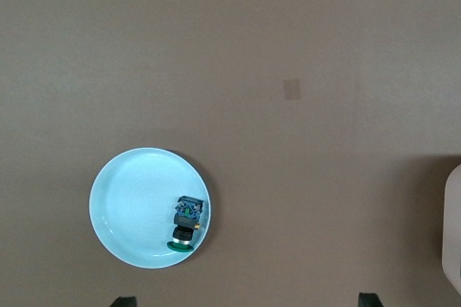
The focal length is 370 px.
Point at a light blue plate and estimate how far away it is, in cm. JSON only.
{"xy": [137, 190], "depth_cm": 57.1}
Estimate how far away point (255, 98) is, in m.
0.551
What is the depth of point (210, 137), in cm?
56.0
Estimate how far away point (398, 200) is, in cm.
55.9
